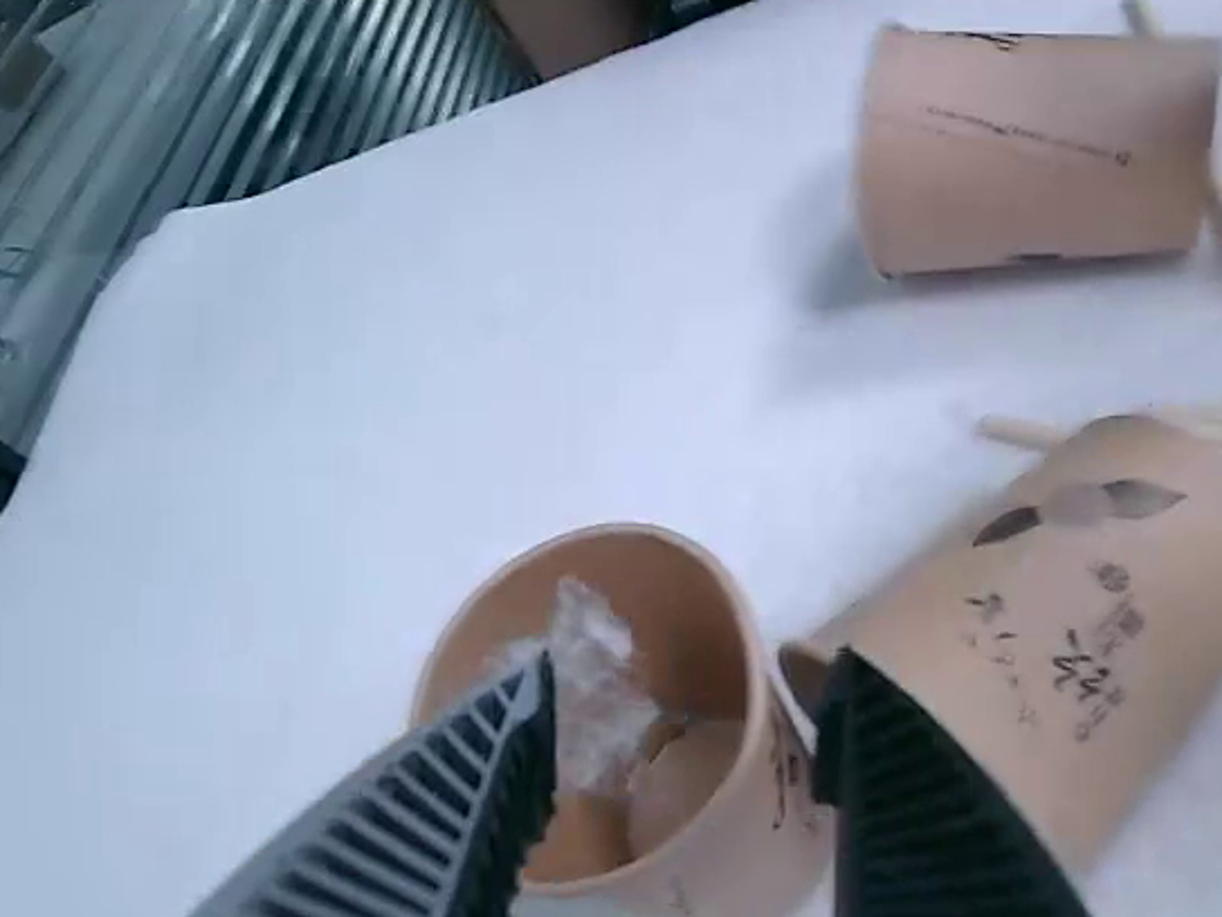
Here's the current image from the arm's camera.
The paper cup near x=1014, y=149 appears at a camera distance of 9.9 inches.
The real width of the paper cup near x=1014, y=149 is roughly 2.1 inches.
